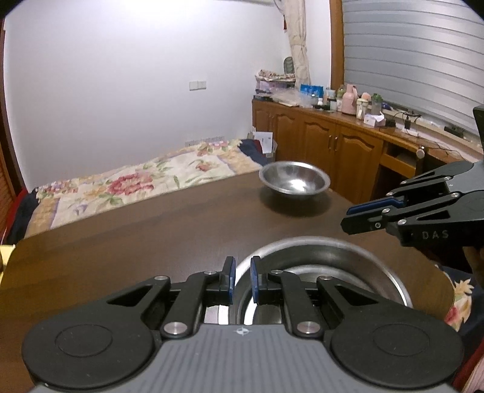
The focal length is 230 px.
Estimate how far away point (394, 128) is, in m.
1.225
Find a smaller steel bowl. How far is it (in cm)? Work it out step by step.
Position in the image: (289, 178)
Edges: (259, 173), (329, 184)
Span in pixels = √((329 - 259)² + (184 - 173)²) = 71 px
True span ≈ 13.1 cm
Distance = focal length · true span / span in pixels = 230 · 13.1 / 71 = 42.4 cm
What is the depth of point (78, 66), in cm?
122.3
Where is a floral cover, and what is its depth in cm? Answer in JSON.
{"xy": [66, 201], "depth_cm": 90.8}
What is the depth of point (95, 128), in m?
1.603
